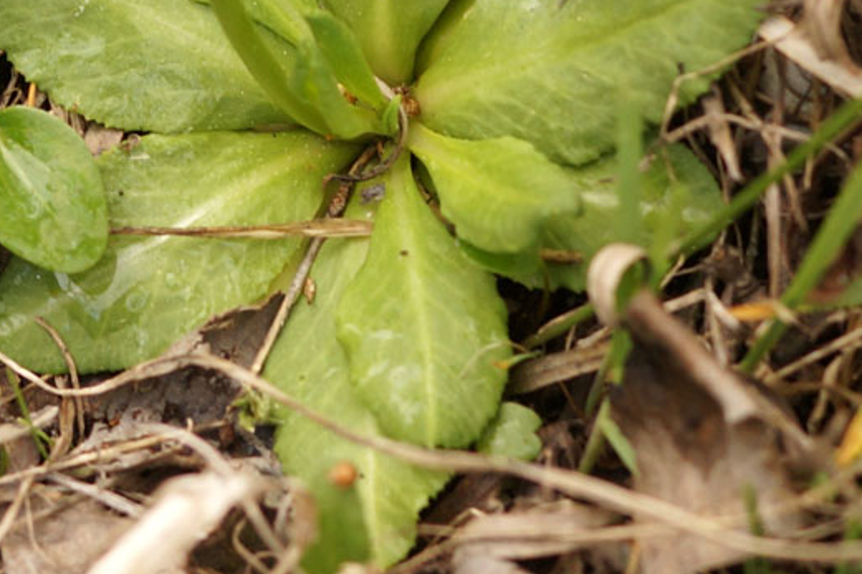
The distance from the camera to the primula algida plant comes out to 7.4 inches.
